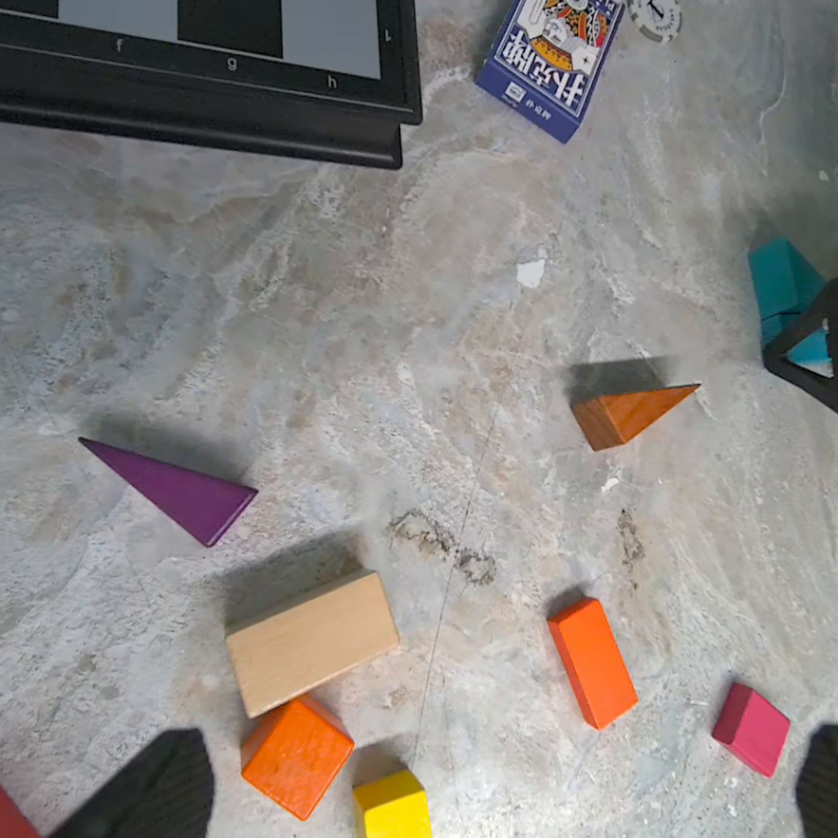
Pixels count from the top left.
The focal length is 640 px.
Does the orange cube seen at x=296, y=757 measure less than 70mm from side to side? Yep.
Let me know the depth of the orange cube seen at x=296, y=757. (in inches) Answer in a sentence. The orange cube seen at x=296, y=757 appears at a camera distance of 9.0in.
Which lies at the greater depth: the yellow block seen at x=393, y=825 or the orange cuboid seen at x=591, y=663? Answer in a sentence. Out of the yellow block seen at x=393, y=825 and the orange cuboid seen at x=591, y=663, the one further from the camera is the orange cuboid.
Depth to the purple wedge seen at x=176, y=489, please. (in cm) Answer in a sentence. The purple wedge seen at x=176, y=489 has a depth from the camera of 23.1cm.
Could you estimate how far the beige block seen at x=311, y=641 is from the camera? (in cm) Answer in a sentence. The beige block seen at x=311, y=641 lies at roughly 23.8cm from the camera.
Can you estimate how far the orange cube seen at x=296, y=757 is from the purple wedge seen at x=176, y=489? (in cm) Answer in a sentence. The distance separating the purple wedge seen at x=176, y=489 and the orange cube seen at x=296, y=757 is roughly 10.0cm.
